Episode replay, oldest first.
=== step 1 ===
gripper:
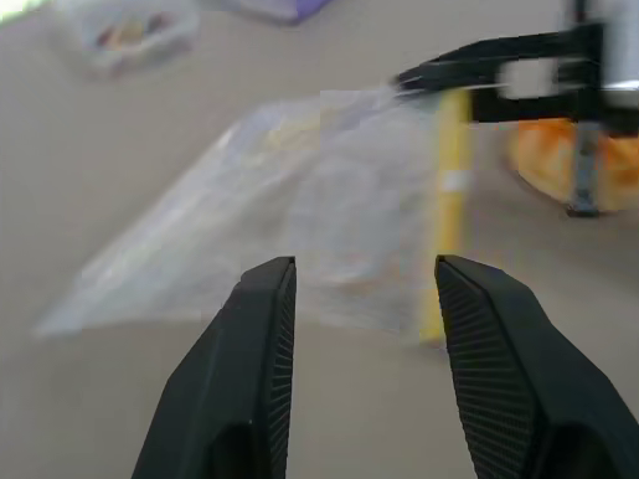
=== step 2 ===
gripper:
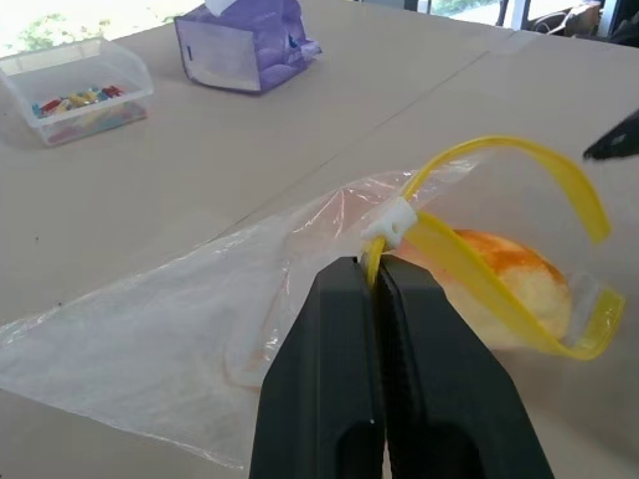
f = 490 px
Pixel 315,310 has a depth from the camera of 7.5cm.
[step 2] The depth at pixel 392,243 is 9.8cm.
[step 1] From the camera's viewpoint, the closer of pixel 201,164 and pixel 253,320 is pixel 253,320.
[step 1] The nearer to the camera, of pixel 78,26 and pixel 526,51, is pixel 526,51.
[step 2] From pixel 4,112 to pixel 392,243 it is 44.1cm.
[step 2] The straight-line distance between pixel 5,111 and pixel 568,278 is 45.1cm.
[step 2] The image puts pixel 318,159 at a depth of 34.4cm.
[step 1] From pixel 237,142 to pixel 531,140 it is 18.9cm.
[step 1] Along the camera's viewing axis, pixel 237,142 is 33.5cm out.
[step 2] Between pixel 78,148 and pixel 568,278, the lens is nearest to pixel 568,278.
